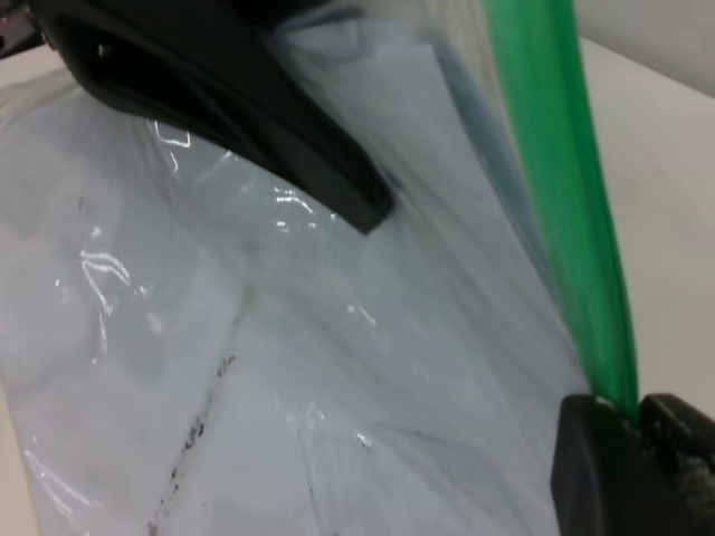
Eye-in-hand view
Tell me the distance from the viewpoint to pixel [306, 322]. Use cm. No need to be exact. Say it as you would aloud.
thirty centimetres
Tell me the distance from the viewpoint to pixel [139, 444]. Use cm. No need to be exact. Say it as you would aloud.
thirty centimetres
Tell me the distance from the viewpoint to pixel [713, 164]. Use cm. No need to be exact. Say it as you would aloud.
twenty-nine centimetres
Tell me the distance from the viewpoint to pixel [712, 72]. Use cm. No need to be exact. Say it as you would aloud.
thirty-one centimetres
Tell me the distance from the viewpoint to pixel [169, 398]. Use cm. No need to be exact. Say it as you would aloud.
thirty-one centimetres
